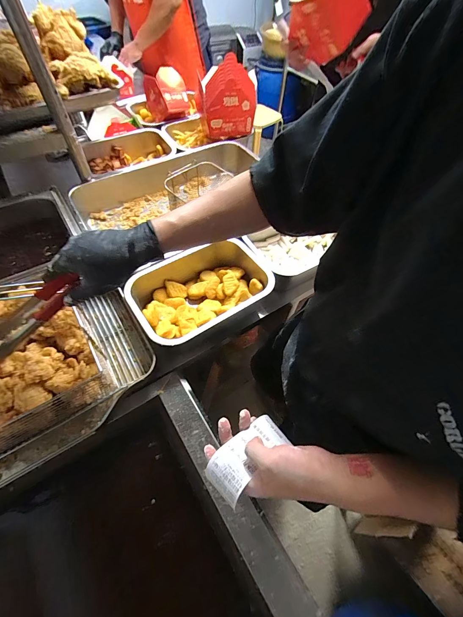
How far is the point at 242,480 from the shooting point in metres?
0.32

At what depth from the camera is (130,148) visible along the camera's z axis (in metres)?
1.05

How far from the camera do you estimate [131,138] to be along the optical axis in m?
1.03

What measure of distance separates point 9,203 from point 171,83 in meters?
0.75

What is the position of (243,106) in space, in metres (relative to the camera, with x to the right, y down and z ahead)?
(0.039, -0.660, 0.929)

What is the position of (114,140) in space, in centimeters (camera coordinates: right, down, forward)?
(-41.3, -59.5, 100.9)

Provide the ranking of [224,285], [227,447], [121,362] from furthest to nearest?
[224,285], [121,362], [227,447]

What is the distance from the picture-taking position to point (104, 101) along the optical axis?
0.81m

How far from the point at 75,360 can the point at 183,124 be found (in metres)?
0.97

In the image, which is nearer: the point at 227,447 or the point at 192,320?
the point at 227,447

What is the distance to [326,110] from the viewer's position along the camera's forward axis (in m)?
0.32

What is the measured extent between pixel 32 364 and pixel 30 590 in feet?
1.36

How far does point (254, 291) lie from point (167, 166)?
0.53 m

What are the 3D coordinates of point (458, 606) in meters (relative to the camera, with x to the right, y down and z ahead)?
(0.581, 0.764, 0.731)

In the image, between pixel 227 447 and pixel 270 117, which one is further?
pixel 270 117

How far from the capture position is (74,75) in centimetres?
74.2

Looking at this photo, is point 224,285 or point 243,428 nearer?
point 243,428

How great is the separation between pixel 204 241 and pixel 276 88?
243.3cm

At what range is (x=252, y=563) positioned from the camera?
440mm

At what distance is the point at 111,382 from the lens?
0.57 metres

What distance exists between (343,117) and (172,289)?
52.1 centimetres

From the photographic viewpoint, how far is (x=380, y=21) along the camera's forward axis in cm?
85.1

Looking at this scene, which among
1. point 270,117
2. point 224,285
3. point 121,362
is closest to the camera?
point 121,362
